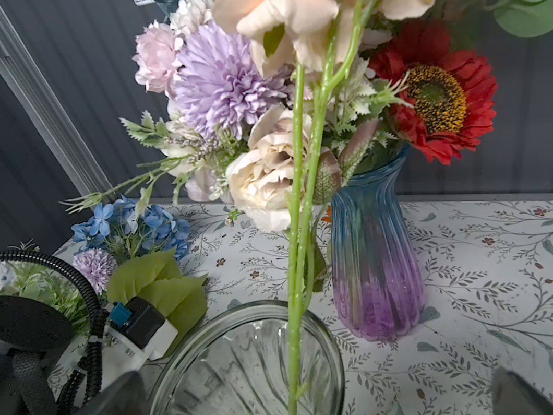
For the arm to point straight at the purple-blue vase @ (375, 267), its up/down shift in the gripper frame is 132 mm down.
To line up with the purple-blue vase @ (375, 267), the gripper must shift right.
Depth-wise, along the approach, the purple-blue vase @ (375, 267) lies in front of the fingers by 216 mm.
